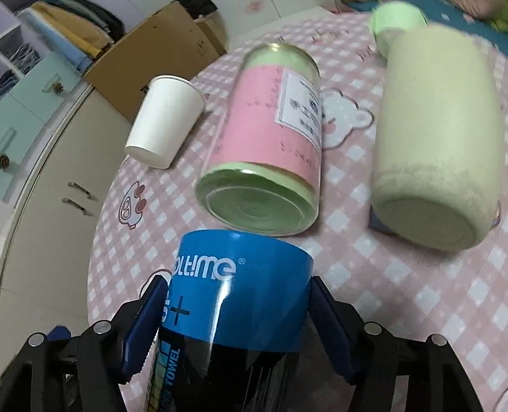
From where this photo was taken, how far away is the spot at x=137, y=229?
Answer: ~22.4 cm
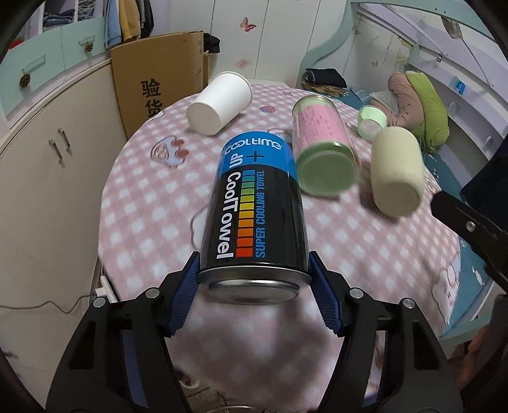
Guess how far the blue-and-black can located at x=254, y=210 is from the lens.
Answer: ~9.8 cm
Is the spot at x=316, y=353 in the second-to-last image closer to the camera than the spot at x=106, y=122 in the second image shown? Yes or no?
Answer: yes
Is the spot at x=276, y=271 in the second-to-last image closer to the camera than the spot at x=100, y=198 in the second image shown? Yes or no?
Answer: yes
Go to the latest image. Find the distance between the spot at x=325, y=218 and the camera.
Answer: ~18.0 cm
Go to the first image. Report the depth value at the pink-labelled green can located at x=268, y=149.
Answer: ~10.8 cm
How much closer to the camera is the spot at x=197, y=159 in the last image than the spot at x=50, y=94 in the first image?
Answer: 47.1 cm
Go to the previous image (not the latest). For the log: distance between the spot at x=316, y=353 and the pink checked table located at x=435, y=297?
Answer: ~7.0 cm
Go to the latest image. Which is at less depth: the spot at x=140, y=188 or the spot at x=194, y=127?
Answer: the spot at x=140, y=188
